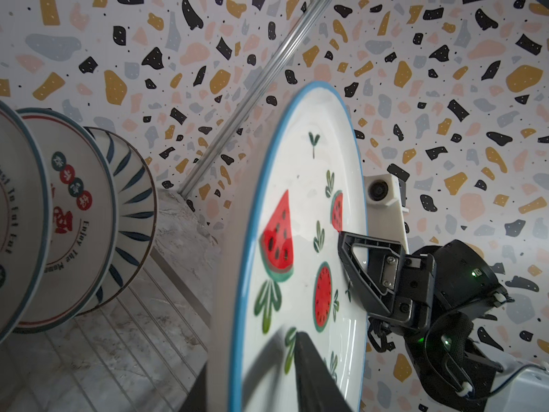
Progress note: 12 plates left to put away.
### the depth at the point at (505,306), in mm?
553 millimetres

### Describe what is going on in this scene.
A white plate with watermelon drawings and a blue rim is held upright, with a black robot gripper at its right edge. More decorated plates stand on the left. The background is covered in a speckled pattern of orange, pink, grey and black patches.

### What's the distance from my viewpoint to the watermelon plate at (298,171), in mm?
130 millimetres

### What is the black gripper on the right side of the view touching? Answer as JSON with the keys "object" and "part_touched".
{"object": "watermelon plate", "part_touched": "right edge"}

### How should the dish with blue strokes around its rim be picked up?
Grip it gently by its exposed rim and draw it out without knocking the dish beside it.

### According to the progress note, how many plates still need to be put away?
12 plates

